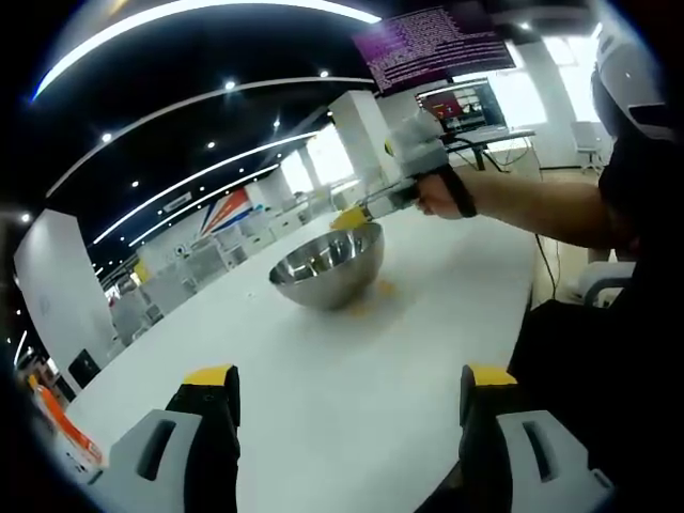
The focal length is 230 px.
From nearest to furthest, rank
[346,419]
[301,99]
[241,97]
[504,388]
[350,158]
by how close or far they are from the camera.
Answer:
[504,388], [346,419], [241,97], [301,99], [350,158]

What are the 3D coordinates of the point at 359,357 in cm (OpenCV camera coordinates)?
(1.1, 11.3, 24.9)

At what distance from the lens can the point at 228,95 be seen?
2308mm

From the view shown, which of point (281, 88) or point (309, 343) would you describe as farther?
point (281, 88)

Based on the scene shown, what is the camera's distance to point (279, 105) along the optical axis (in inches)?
131.50

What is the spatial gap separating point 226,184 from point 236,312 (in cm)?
624.7

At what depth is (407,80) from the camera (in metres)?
0.675

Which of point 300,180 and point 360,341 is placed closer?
point 360,341

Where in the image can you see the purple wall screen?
(434, 45)

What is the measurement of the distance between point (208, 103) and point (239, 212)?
3.921 metres

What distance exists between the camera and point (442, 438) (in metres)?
0.124

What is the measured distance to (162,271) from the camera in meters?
1.676

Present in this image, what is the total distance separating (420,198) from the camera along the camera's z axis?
10.95 inches

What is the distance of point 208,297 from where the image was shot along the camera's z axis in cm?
76.7

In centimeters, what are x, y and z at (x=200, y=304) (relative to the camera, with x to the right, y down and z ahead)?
(-59.1, 16.9, 74.3)

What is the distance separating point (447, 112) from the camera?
0.724 metres

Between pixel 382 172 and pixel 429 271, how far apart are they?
13.179ft

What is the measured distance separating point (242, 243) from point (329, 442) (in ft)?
8.229
